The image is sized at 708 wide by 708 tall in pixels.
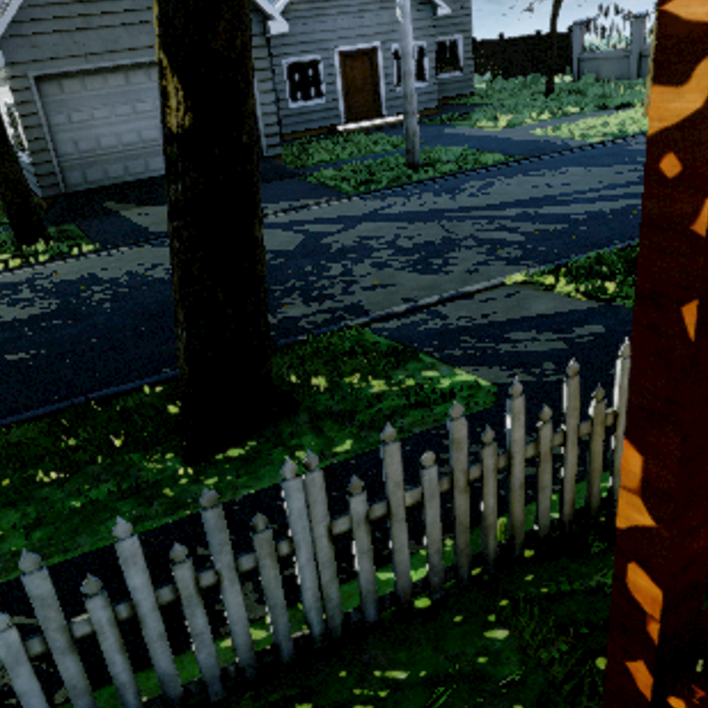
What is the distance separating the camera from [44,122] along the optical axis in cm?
1675

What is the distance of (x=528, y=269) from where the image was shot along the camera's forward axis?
9.84m

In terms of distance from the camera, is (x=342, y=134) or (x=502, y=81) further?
(x=502, y=81)

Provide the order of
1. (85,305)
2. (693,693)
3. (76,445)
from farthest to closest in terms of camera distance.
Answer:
(85,305) → (76,445) → (693,693)

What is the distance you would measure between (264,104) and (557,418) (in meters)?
15.4

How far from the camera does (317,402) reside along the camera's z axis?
255 inches

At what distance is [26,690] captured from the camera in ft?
9.35

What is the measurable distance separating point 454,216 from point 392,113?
1458 cm

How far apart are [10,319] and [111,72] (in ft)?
30.3

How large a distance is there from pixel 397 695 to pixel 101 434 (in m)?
3.96

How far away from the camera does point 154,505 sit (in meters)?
5.10

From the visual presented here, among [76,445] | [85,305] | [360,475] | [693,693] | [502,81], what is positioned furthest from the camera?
[502,81]

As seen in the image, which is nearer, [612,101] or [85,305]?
[85,305]

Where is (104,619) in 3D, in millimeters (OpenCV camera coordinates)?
(-1047, 1115, 2934)

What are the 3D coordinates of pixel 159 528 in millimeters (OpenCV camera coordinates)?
(-1310, 1177, 4782)

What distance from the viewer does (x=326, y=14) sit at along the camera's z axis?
24.4 metres

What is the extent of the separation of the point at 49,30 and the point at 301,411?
545 inches

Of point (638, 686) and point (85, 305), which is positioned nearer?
point (638, 686)

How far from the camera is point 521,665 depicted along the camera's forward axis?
3319 millimetres

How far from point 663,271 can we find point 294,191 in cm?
1601

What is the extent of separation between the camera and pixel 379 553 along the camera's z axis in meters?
4.29

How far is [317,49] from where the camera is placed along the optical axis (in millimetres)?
24497

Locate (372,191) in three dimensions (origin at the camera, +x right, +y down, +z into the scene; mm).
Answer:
(366, -3370, 16096)
